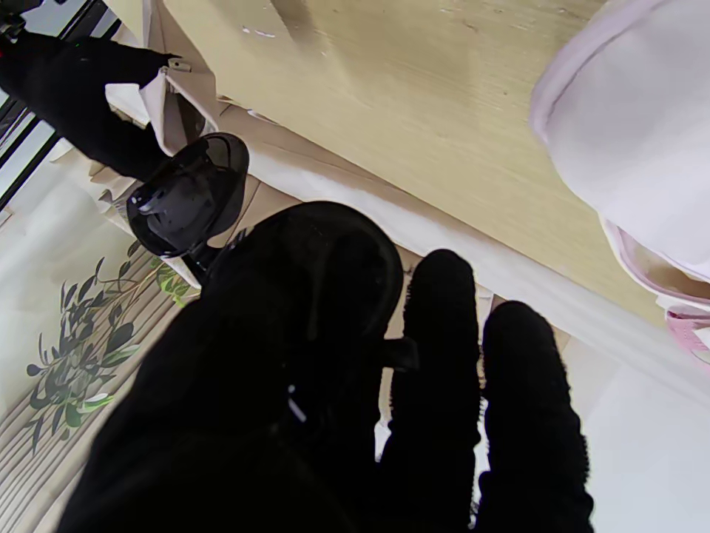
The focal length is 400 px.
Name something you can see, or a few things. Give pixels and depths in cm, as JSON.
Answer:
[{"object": "dark lens", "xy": [188, 194], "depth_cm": 20.6}]

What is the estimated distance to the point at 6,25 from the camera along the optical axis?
0.25 m

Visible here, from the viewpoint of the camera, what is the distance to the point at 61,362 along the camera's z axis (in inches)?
23.49

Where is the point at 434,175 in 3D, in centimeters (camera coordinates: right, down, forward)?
(9.5, -11.0, 50.2)

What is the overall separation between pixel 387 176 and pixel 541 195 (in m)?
0.25

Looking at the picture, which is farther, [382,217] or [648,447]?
[382,217]

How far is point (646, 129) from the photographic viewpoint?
0.533 feet

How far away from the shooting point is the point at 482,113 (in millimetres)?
343

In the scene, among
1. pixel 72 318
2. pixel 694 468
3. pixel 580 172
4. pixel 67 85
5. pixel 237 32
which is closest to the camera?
pixel 580 172

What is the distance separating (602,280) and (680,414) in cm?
14.7

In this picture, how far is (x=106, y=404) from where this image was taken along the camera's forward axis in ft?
1.79

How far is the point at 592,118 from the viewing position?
168 mm

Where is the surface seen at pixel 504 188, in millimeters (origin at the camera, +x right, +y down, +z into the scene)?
(150, -79, 424)

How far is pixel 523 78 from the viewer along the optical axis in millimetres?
283

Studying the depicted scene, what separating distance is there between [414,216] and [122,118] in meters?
0.39

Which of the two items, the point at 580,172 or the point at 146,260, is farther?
the point at 146,260

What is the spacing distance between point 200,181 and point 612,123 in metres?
0.19

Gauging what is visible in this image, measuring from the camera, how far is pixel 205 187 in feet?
0.68
